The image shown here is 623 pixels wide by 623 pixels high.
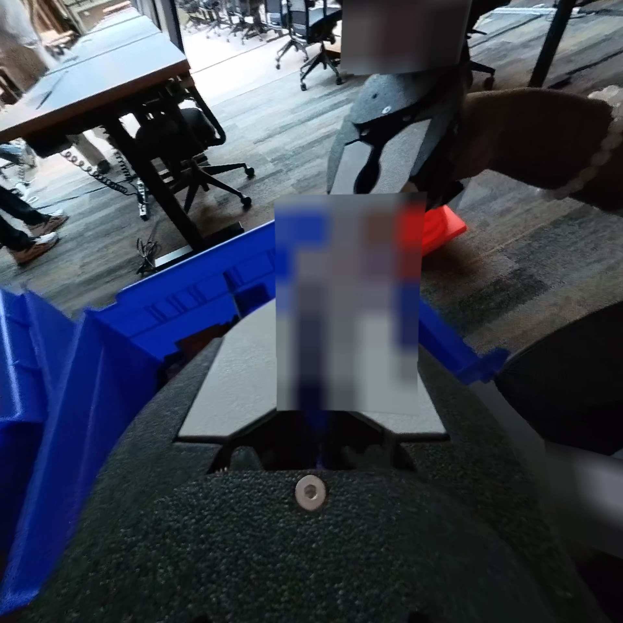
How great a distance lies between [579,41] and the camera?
2.122 metres

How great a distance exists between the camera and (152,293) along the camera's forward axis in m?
0.270

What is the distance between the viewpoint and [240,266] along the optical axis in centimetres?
28.7

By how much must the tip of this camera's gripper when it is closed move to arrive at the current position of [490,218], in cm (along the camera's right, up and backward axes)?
(85.3, 43.5, -110.5)

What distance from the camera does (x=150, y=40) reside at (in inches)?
59.38

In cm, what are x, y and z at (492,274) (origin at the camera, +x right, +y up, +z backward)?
(74.4, 15.4, -107.7)

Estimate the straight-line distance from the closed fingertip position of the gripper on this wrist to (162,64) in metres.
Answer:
1.409

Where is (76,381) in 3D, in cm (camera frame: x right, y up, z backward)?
(-19.1, -5.6, -21.2)

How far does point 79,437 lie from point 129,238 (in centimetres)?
208.8

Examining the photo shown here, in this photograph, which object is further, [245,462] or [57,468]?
[57,468]

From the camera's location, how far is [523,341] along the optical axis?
0.905 meters

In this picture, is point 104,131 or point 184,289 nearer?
point 184,289

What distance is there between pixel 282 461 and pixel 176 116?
65.29 inches

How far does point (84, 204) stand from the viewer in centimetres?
231.2

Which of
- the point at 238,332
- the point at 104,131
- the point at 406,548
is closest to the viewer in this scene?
the point at 406,548

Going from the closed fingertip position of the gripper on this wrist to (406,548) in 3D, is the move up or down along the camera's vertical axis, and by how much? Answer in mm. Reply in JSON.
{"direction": "down", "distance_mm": 47}

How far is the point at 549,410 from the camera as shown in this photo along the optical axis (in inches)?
10.68

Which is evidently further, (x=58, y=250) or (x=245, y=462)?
(x=58, y=250)

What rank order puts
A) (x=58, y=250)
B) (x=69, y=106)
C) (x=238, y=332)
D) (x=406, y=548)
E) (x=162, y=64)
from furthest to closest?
(x=58, y=250) → (x=162, y=64) → (x=69, y=106) → (x=238, y=332) → (x=406, y=548)

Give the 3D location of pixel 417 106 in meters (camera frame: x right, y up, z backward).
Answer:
(0.066, 0.128, -0.162)

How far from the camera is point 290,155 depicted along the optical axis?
2.030 m

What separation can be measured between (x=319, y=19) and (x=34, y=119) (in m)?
2.651

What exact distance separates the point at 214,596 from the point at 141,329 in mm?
306

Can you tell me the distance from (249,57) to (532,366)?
5724mm

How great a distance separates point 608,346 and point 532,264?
99.7 cm

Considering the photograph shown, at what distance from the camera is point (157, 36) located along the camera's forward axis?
1.576 m

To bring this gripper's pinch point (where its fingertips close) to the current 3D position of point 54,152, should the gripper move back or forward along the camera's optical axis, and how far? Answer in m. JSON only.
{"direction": "forward", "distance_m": 0.940}
